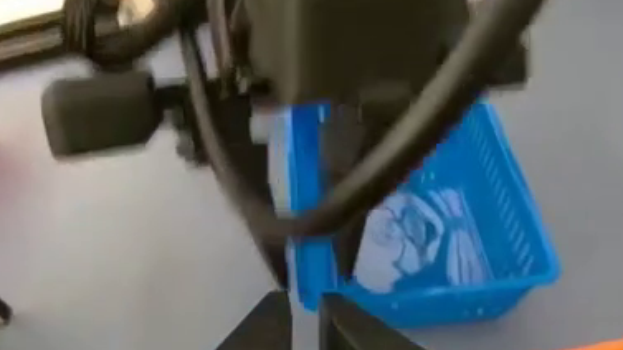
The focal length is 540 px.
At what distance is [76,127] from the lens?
190 millimetres

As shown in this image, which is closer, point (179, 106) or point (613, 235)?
point (179, 106)

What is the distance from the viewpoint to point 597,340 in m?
0.281

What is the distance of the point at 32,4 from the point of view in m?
0.597

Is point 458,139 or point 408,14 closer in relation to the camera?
point 408,14

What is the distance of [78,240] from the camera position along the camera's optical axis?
1.209ft

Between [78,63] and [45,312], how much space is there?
0.281 meters

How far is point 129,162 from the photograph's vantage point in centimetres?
41.5

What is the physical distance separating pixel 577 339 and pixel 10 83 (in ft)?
1.728

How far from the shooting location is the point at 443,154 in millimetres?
375

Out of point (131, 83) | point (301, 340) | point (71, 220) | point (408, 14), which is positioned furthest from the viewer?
point (71, 220)

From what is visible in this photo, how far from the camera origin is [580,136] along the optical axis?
374mm

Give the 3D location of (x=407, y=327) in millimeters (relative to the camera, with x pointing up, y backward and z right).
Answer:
(-85, -296, 52)

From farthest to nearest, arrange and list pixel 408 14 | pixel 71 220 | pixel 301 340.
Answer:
pixel 71 220 > pixel 301 340 > pixel 408 14

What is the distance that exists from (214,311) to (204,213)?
3.09 inches

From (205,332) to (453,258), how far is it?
15.3cm

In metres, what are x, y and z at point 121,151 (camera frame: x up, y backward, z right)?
(0.009, -0.201, -0.074)

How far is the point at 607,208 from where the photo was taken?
0.333 metres

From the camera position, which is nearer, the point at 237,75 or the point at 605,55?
the point at 237,75

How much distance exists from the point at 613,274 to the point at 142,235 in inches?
11.39

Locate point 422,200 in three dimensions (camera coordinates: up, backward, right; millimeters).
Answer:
(-17, -353, 70)

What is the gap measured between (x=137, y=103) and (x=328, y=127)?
0.082 m

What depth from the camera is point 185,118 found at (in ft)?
0.712
